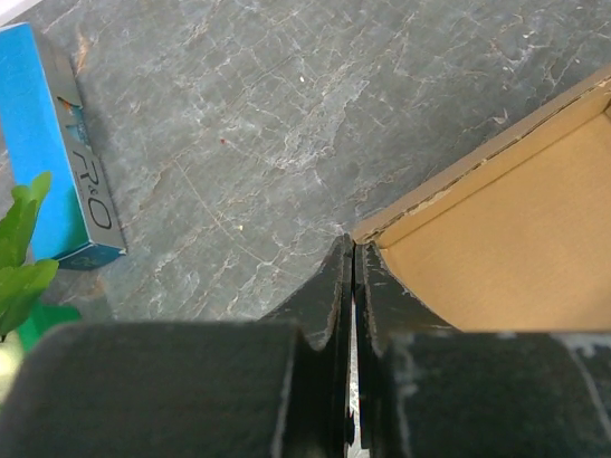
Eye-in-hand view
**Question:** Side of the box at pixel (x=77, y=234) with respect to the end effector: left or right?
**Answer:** left

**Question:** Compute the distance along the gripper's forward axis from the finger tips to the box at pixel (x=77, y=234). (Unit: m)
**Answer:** 0.087

